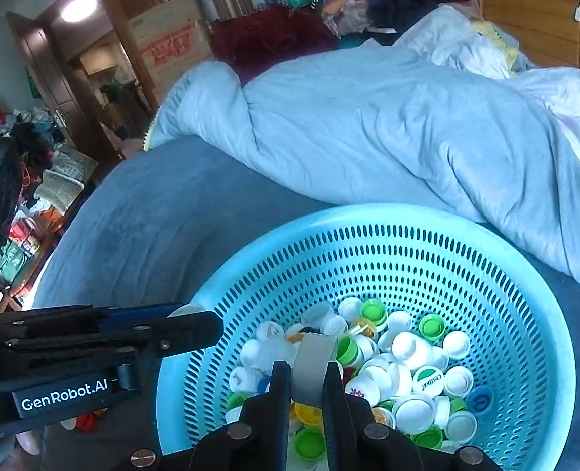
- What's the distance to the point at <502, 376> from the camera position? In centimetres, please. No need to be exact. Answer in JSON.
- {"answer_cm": 22}
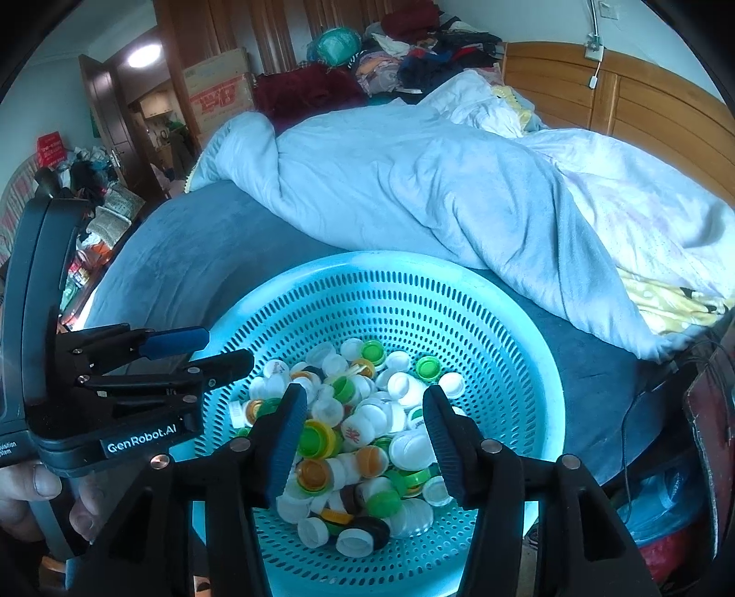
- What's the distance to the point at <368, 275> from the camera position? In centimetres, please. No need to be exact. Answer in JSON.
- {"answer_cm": 34}
